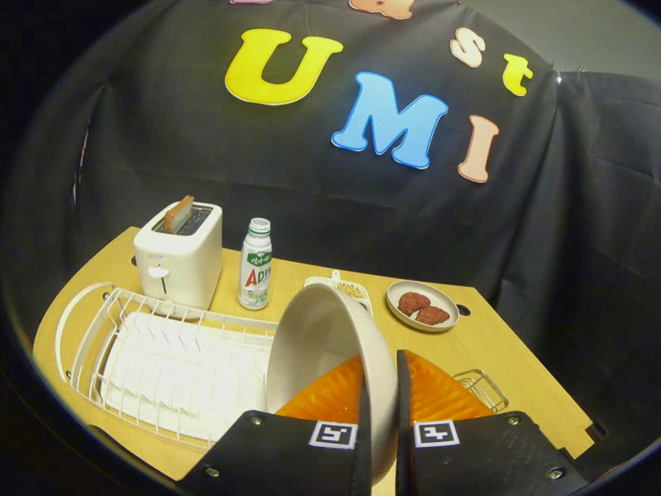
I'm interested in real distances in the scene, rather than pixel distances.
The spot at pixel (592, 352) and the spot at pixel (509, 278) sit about 580 mm from each other.
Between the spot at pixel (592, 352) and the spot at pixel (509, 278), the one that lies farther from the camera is the spot at pixel (509, 278).
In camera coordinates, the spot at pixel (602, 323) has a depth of 536 mm.
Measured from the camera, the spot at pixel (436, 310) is 609 mm away.
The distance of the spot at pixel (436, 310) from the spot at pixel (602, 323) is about 739 mm.
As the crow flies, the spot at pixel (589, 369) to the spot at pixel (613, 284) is 410 mm.
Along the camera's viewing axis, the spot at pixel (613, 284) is 528 mm out.
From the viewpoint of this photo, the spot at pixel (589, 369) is 523 mm away.
